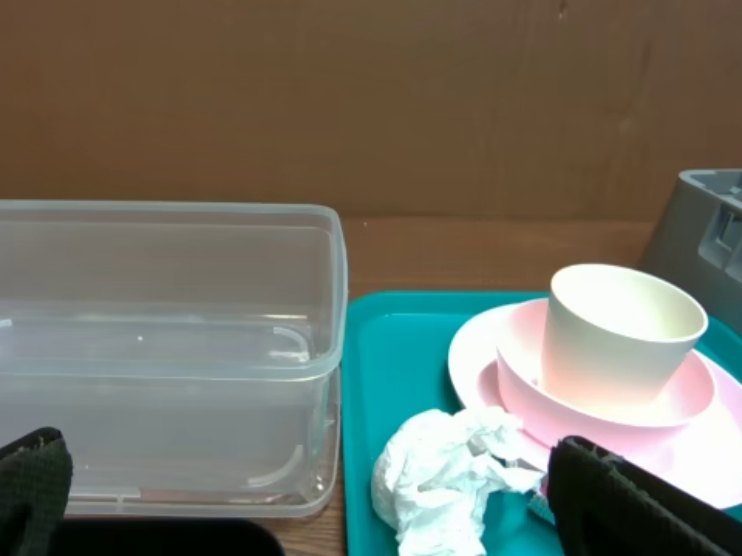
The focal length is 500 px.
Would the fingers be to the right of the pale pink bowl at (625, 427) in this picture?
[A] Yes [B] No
B
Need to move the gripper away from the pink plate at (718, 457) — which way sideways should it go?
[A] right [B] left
B
